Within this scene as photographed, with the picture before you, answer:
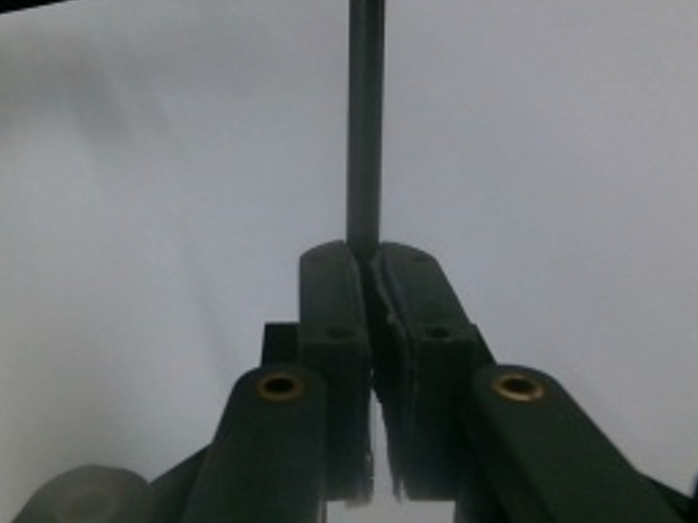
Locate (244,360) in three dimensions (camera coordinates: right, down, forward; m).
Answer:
(-0.041, 0.038, 0.225)

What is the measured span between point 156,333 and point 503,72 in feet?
0.811

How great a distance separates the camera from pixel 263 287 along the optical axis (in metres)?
0.249

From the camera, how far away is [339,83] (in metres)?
0.350

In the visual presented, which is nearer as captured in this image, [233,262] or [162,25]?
[233,262]

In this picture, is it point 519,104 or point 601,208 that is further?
point 519,104

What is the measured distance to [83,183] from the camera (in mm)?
297

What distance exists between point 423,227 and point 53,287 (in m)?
0.167

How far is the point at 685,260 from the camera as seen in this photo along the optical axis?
0.252 meters

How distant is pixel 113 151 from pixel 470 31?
9.20 inches

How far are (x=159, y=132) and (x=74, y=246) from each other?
8.9cm

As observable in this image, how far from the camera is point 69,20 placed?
0.419 metres

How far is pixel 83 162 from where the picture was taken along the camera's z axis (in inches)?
12.15

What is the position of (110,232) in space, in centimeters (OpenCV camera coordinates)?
(-11.3, -1.4, 27.3)

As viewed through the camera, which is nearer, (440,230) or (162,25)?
(440,230)

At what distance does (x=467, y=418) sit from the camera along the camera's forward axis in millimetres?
70

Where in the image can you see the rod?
(363, 93)

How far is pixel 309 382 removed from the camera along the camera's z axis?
0.071 metres
